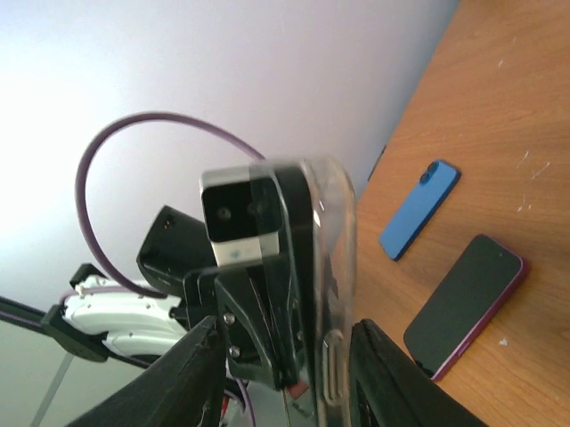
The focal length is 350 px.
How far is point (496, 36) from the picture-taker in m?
0.505

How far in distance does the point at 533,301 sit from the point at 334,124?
21.15 inches

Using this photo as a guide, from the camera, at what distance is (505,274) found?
0.303 m

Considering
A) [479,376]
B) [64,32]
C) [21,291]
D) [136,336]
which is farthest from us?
[21,291]

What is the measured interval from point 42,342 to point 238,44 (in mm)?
782

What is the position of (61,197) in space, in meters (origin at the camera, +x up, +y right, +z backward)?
(0.028, -0.427, -0.662)

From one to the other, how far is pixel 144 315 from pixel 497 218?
0.392 metres

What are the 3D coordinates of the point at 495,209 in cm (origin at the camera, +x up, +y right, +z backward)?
(0.2, 22.0, -36.1)

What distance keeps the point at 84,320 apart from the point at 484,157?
52.3 centimetres

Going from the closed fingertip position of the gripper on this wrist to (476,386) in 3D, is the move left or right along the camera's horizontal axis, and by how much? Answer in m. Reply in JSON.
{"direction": "right", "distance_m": 0.161}

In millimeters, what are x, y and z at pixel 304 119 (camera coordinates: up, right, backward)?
(193, 41, -729)

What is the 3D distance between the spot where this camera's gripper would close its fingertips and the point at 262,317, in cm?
8.6

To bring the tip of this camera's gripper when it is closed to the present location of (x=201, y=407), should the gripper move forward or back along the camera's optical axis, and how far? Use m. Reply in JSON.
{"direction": "back", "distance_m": 0.022}

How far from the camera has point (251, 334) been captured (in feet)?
0.572

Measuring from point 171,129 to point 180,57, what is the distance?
0.139 meters

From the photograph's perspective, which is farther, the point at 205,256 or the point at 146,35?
the point at 146,35

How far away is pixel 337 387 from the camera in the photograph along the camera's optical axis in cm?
9.5

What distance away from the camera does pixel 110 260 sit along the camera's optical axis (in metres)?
0.702

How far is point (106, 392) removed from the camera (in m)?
0.821

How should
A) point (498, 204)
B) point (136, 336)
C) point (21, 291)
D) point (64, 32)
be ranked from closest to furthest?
point (498, 204), point (136, 336), point (64, 32), point (21, 291)

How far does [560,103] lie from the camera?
13.55 inches

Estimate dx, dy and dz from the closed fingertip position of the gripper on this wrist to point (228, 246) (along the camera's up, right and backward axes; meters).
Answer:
(0.010, -0.038, -0.131)

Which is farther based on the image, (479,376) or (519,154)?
(519,154)

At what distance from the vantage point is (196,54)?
26.56 inches

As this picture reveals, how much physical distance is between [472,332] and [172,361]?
319 mm

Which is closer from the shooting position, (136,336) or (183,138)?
(136,336)

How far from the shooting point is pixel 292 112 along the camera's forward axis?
723 mm
